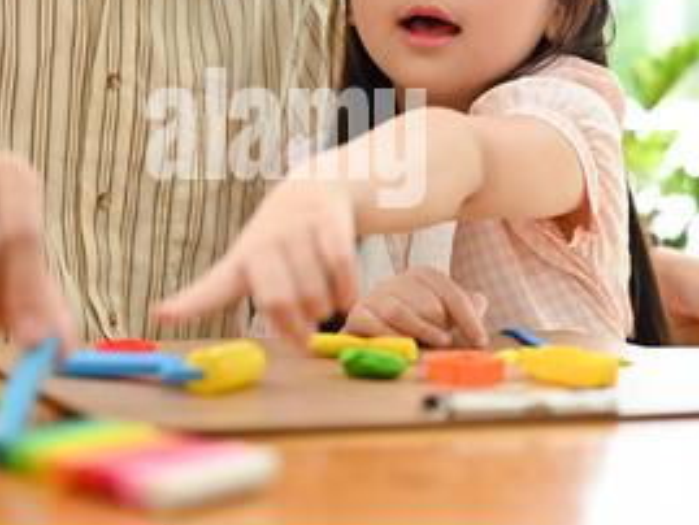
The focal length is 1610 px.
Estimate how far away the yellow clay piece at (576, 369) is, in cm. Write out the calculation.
Opposite edges: (520, 361), (619, 373)
Physical size ~ 5.7 cm
Size in the image = sqrt((619 - 520)**2 + (373 - 361)**2) = 100 px
Depth = focal length * physical size / size in the image = 1610 * 5.7 / 100 = 91.8 cm
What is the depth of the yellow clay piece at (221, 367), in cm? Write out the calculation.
Opposite edges: (187, 383), (267, 369)
Physical size ~ 4.3 cm
Size in the image = sqrt((267 - 187)**2 + (383 - 369)**2) = 81 px
Depth = focal length * physical size / size in the image = 1610 * 4.3 / 81 = 85.5 cm
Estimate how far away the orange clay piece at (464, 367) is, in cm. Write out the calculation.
Opposite edges: (421, 369), (507, 369)
Physical size ~ 4.8 cm
Size in the image = 507 - 421 = 86 px
Depth = focal length * physical size / size in the image = 1610 * 4.8 / 86 = 89.9 cm
